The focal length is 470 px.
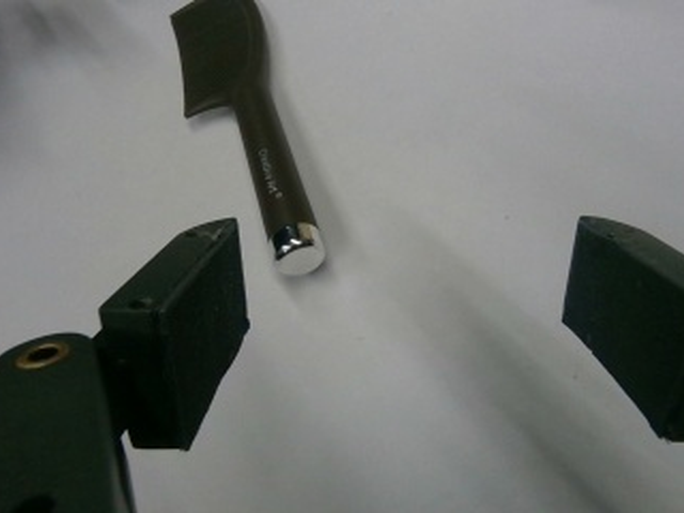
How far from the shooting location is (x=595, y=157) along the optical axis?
16.2 centimetres

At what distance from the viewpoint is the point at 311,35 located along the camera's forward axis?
0.808ft

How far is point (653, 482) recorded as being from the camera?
0.114 metres

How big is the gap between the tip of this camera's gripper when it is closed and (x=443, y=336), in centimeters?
4.6

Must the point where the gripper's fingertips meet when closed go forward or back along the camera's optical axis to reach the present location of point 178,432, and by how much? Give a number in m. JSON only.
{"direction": "back", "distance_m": 0.036}

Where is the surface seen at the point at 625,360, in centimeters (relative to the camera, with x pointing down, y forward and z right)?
(1.9, 8.3, 5.3)

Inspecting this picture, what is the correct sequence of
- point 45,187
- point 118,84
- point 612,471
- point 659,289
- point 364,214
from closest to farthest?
point 659,289 < point 612,471 < point 364,214 < point 45,187 < point 118,84

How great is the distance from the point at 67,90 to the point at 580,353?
314 millimetres

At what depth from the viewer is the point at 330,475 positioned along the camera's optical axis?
0.141m

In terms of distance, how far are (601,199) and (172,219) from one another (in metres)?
0.175

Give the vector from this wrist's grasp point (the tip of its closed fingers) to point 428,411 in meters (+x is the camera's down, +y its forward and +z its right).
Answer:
(0.041, 0.029, 0.010)

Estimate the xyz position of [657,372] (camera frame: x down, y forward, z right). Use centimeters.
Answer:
(2.0, 7.5, 5.3)

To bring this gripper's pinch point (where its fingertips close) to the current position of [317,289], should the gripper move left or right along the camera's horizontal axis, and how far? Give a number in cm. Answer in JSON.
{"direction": "left", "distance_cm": 2.5}

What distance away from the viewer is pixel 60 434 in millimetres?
56

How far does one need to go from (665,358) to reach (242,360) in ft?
0.434

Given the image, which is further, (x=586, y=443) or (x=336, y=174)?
(x=336, y=174)

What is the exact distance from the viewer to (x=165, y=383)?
0.073 meters

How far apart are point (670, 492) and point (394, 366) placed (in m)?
0.080

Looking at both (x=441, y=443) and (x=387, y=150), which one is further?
(x=387, y=150)

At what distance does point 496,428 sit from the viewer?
5.18 inches

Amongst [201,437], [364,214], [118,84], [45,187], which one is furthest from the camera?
[118,84]

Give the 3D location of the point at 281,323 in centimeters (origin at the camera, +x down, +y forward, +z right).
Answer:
(2.4, 17.1, -2.2)

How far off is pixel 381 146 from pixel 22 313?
17.5cm

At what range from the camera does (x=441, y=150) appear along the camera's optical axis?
7.28 inches

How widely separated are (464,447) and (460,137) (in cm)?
11.7

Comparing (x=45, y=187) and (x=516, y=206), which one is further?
(x=45, y=187)

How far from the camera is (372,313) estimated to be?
161 millimetres
